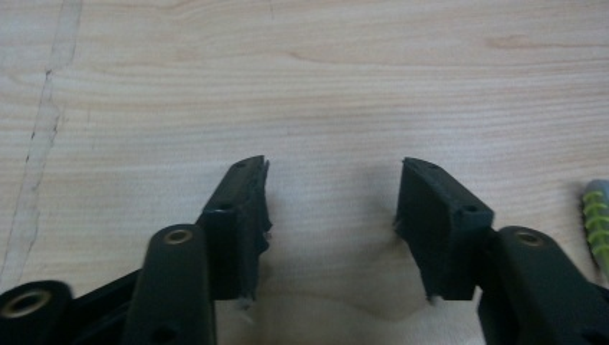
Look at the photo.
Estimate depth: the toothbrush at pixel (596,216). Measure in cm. 10.5 cm.
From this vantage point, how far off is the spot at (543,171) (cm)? The spot at (543,171) sits about 11.8 cm away.
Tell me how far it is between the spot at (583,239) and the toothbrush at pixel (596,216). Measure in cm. approx 0.9 cm
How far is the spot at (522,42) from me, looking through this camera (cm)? The camera is 14.5 cm from the spot at (522,42).
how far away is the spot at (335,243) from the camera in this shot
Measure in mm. Roughly 106 mm.
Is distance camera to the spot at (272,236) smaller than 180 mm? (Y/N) Y.
